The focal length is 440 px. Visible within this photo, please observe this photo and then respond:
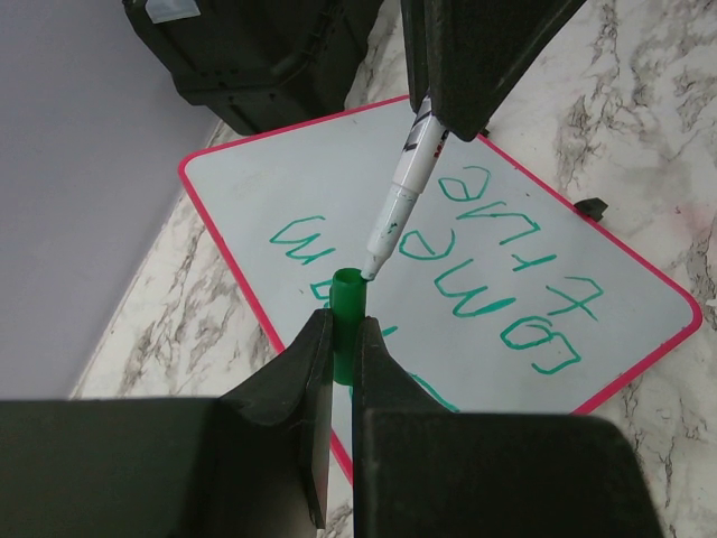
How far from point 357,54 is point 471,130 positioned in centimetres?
53.9

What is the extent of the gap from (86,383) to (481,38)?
0.643 m

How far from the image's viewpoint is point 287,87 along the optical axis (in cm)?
47.5

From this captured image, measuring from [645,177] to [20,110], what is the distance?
0.633 meters

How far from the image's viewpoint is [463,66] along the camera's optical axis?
10.4cm

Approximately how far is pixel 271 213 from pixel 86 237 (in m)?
0.348

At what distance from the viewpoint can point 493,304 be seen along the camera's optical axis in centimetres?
30.5

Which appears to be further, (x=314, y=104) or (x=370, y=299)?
(x=314, y=104)

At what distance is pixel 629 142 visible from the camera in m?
0.406

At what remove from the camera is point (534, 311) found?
0.303 metres

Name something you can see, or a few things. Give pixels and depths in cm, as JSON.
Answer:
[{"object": "green cap", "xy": [348, 294], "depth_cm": 13.7}, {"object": "marker", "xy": [400, 196], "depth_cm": 12.1}]

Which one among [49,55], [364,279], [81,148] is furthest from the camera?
[81,148]

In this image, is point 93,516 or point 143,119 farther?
point 143,119

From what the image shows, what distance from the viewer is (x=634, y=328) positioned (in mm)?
297

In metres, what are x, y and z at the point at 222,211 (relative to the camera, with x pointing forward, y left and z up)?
(0.347, 0.110, 0.050)

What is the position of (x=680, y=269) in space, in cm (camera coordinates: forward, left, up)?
(35.0, -25.7, 0.4)

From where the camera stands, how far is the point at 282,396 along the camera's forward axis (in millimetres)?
81

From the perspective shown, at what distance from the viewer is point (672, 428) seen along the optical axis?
1.029ft
